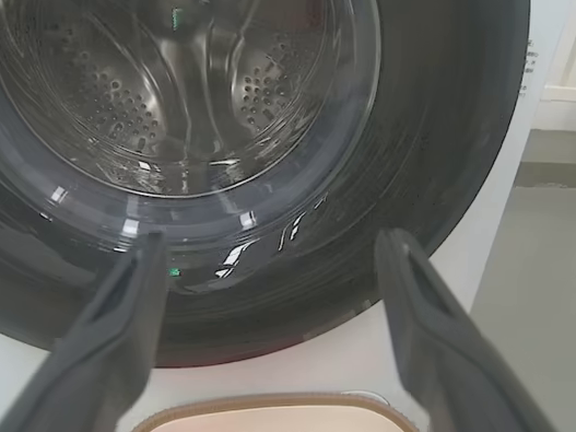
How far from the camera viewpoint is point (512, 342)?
0.925 meters

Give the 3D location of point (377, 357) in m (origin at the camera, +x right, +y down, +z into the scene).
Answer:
(0.090, 0.141, 0.537)

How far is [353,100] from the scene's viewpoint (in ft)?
1.433

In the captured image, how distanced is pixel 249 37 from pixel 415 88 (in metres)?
0.137

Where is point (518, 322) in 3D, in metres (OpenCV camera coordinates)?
(0.423, 0.194, 0.985)

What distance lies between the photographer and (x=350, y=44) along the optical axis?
0.415 meters

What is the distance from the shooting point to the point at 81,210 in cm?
44.4

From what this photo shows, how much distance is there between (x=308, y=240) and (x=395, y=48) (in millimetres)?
174

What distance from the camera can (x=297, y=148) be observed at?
0.463 meters

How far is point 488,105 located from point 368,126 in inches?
3.74

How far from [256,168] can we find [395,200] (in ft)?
0.405

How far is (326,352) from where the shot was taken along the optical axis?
0.532 m

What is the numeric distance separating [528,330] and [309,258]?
675 mm

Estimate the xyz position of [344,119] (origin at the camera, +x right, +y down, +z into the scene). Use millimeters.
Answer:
(48, -81, 446)

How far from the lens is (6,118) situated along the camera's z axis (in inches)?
15.69

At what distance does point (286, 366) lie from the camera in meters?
0.539

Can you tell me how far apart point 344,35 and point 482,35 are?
0.333 ft

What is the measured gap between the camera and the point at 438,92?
41.0cm
